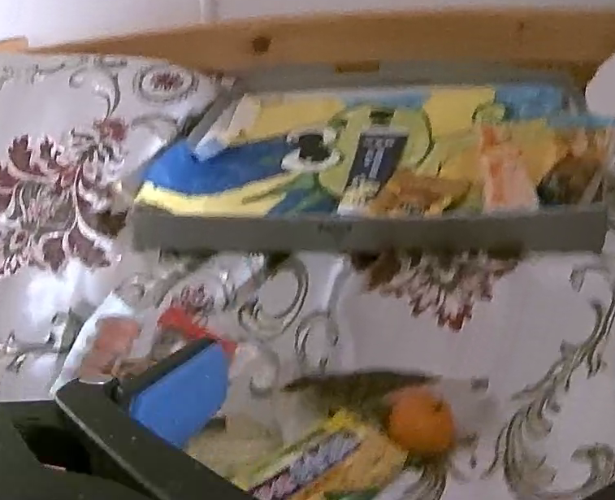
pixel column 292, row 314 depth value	15.8 inches
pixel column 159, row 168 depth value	20.0 inches
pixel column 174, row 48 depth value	26.8 inches
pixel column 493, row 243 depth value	15.4 inches
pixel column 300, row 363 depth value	15.0 inches
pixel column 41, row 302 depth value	17.5 inches
